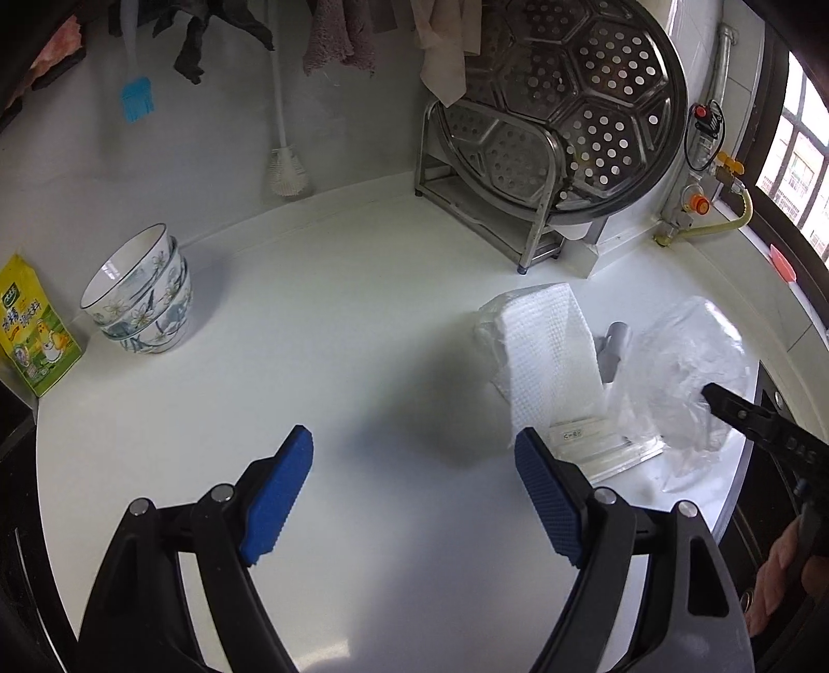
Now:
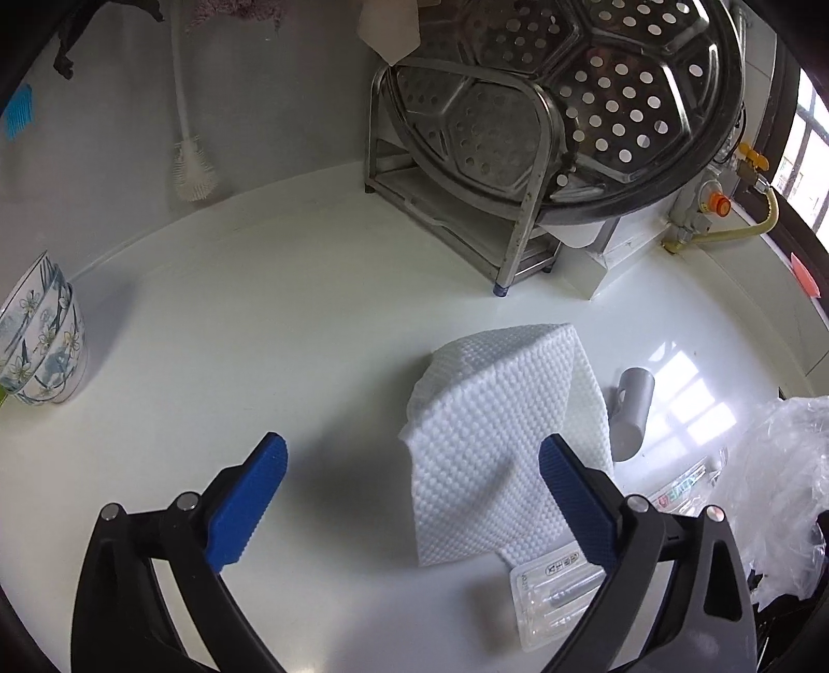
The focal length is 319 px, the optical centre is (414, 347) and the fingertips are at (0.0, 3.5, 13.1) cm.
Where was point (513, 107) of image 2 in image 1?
[531, 143]
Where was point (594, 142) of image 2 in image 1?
[584, 170]
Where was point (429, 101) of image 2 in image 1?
[470, 132]
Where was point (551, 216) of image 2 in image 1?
[556, 219]
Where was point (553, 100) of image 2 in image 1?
[558, 140]
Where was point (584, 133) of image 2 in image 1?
[578, 164]
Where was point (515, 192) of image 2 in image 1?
[532, 202]
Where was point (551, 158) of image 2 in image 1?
[556, 180]
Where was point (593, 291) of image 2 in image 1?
[589, 272]
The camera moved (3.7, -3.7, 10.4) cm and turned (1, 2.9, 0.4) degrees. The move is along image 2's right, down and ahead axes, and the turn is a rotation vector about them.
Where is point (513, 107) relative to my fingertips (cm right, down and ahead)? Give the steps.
Same point in image 1: (531, 143)
Lens distortion: too large to triangulate
Estimated depth ≈ 16.2 cm
Right of the camera ≈ 6.7 cm
Down from the camera ≈ -16.2 cm
From the fingertips = (right, down, depth) − fingertips = (6.7, -16.2, 16.2) − (0.0, 3.5, 13.1) = (6.7, -19.7, 3.1) cm
Would closing now pinch that exact spot? no
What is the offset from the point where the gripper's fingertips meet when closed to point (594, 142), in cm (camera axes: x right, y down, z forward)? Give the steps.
Same point in image 1: (584, 170)
Lens distortion: significant, but it mostly cancels in the depth
Without the rotation = (584, 170) rotated by (-1, -2.9, -0.4) degrees = (561, 180)
Disparity in y = 180 − 142 = 38 px
Pixels from centre = 180 − 347 = -167 px
Depth = (focal length × move down − pixels from centre × move ahead) / disparity = (319 × (-3.7) − (-167) × 10.4) / 38 = (-1180.3 − (-1736.8)) / 38 = 556.5 / 38 = 14.6 cm
Right of the camera ≈ 11.3 cm
Down from the camera ≈ -13.0 cm
From the fingertips = (right, down, depth) − fingertips = (11.3, -13.0, 14.6) − (0.0, 3.5, 13.1) = (11.3, -16.5, 1.5) cm
Would closing now pinch that exact spot? no
